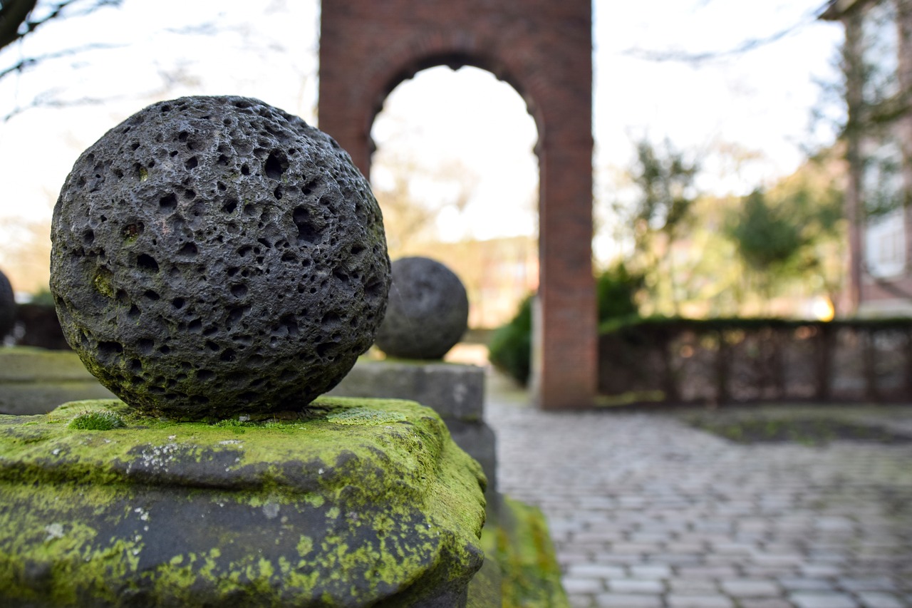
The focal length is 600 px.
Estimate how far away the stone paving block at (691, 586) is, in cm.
367.8
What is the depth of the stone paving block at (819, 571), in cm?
396.7
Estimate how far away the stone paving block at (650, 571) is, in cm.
386.9
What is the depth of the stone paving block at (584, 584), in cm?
367.0
